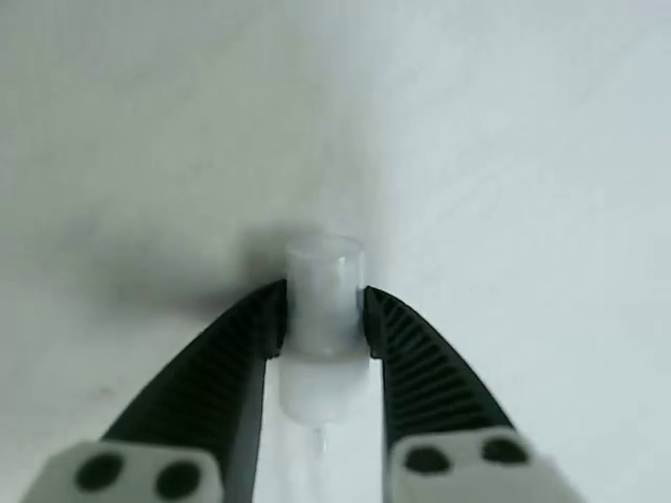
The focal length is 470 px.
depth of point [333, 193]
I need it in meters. 0.136 m
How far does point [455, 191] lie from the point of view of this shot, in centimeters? 14.7 cm
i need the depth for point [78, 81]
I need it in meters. 0.110 m
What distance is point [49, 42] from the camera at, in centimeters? 10.6 cm
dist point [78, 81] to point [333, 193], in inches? 2.7 in
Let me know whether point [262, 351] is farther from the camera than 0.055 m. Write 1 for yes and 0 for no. 1
